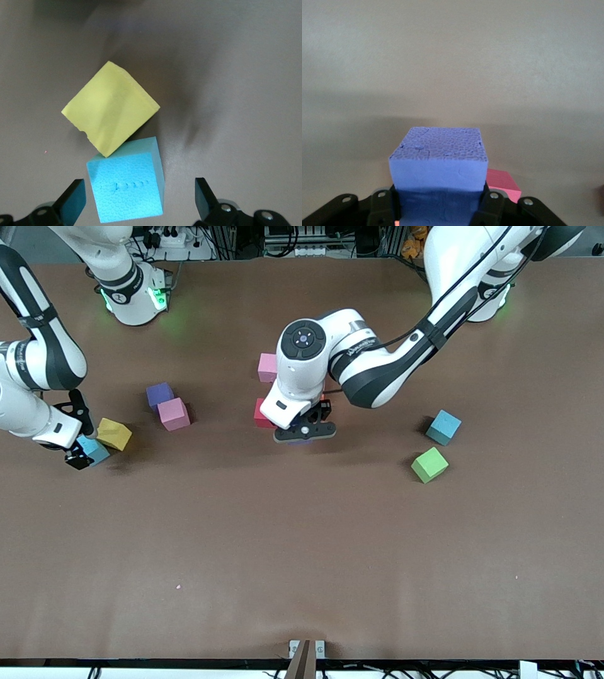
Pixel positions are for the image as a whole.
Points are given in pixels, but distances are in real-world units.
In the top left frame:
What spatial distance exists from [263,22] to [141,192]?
0.690ft

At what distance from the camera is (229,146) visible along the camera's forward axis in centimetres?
20.9

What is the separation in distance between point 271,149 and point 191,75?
0.399ft

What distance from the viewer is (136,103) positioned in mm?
156

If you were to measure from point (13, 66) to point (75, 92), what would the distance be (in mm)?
84

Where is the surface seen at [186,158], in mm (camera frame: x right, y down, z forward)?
(41, 52, 215)

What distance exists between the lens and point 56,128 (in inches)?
8.93

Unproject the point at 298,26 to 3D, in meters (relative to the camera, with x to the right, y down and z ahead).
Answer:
(0.153, -0.090, 0.191)

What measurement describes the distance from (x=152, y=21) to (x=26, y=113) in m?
0.185

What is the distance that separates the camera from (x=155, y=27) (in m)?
0.205

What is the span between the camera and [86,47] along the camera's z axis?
0.215 meters

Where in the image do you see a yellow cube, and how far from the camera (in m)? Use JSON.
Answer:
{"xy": [110, 114], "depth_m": 0.159}

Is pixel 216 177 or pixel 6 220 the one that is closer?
pixel 6 220

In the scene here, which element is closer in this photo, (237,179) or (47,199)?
(237,179)

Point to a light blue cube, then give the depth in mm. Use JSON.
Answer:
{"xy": [127, 186], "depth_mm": 163}

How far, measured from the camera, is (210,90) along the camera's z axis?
0.206m

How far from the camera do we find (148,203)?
0.162 metres

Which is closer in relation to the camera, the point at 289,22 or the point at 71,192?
the point at 71,192

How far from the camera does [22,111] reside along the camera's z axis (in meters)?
0.229
